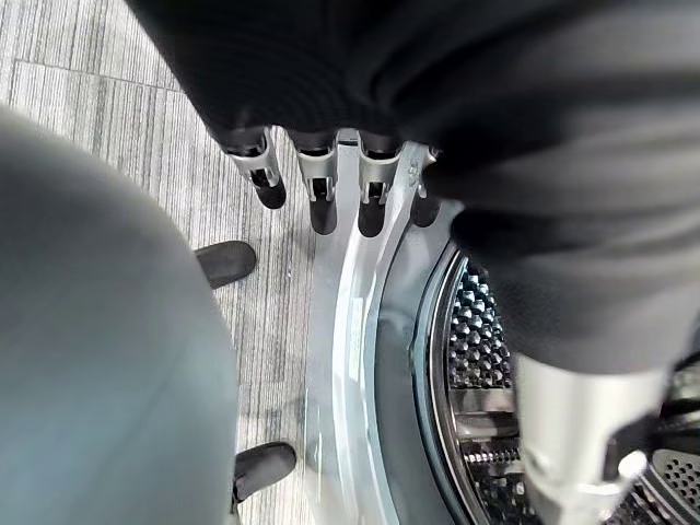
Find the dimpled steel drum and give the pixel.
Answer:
(481, 350)

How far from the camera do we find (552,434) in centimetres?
12.7

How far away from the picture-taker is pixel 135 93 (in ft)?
1.809

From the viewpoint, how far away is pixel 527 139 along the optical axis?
6.8cm

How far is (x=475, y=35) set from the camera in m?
0.060

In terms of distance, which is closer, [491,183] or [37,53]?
[491,183]

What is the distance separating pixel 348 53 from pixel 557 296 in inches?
3.00

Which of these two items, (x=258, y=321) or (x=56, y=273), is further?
(x=258, y=321)

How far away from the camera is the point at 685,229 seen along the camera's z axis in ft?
0.236

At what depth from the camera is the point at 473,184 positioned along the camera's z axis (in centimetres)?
8.1

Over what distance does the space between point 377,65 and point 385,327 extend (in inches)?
11.04

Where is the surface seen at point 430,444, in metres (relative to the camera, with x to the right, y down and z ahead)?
(0.063, 0.141, 0.296)

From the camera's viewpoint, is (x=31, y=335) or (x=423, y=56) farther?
(x=31, y=335)

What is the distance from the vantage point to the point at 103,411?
0.150 m

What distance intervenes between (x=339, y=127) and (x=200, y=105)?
0.137ft

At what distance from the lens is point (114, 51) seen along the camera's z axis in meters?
0.543

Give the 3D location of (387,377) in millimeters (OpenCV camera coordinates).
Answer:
(29, 93, 331)

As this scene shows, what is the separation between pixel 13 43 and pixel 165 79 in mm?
219
